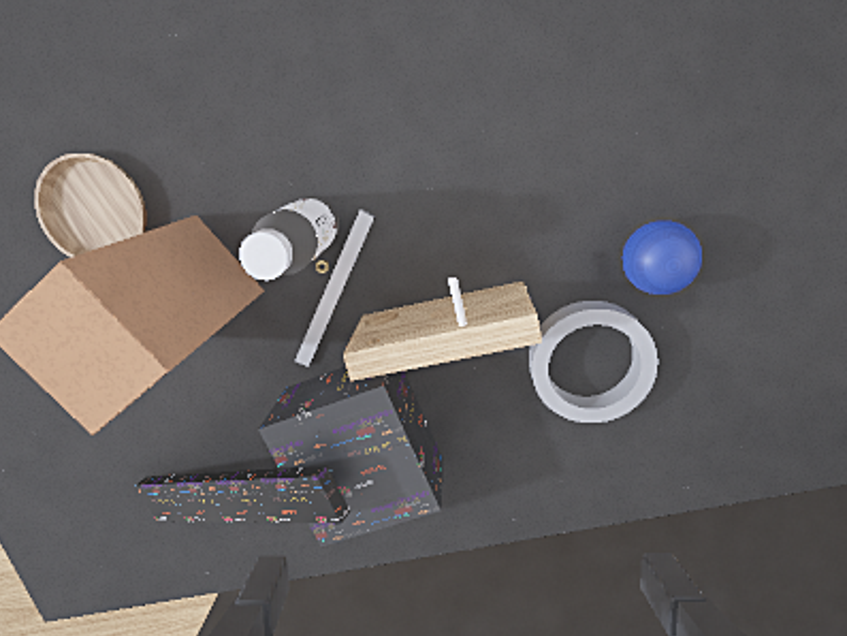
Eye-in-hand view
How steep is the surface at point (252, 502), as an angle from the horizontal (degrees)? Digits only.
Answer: 24
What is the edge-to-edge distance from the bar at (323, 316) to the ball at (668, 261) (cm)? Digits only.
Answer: 19.9
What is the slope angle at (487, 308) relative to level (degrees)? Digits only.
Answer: 90
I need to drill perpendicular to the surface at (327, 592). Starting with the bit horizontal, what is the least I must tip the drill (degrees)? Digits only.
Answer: 0
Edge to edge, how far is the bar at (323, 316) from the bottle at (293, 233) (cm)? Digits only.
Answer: 1.0
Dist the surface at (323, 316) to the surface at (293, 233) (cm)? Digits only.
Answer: 13.6
